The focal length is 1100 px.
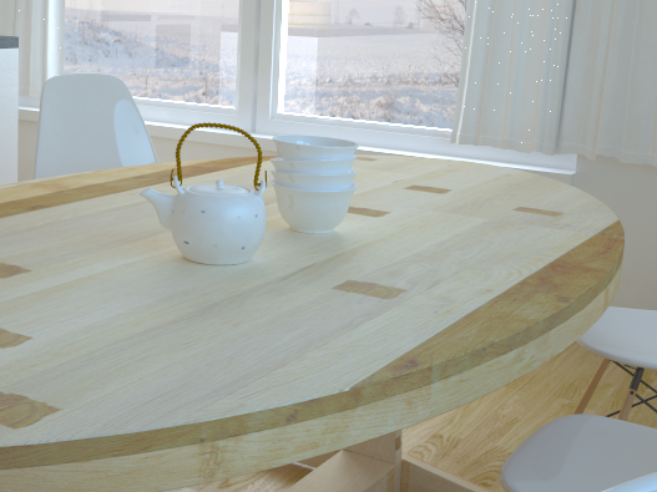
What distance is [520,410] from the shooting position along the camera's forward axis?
3217 millimetres

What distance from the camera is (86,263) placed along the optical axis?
1.63 metres

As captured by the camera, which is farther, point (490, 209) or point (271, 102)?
point (271, 102)

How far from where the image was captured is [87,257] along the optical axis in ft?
5.47

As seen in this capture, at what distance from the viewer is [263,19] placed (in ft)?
14.8

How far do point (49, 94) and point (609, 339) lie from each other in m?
1.52

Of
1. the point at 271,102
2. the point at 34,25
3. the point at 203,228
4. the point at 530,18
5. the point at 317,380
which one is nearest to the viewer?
the point at 317,380

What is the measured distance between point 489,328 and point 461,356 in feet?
0.39

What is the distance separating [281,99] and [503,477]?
3.15 metres

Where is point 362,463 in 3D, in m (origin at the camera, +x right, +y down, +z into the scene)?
(0.07, 0.49, 2.55)

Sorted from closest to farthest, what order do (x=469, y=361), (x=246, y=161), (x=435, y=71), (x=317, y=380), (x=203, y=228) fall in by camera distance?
(x=317, y=380)
(x=469, y=361)
(x=203, y=228)
(x=246, y=161)
(x=435, y=71)

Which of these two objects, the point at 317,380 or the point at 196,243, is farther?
the point at 196,243

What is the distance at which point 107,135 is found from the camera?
2.99m

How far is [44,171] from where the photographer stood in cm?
282

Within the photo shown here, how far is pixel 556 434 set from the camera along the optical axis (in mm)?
1799

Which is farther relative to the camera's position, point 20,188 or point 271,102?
point 271,102

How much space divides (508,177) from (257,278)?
1180 millimetres

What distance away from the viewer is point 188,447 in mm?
1076

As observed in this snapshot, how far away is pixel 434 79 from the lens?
426 centimetres

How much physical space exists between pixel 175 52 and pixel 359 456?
2674 millimetres

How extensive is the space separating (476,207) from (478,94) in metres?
1.83

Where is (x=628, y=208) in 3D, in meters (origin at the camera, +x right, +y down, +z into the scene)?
(1.03, -0.13, 3.93)

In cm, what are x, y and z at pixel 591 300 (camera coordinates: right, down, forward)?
(38, 8, 169)
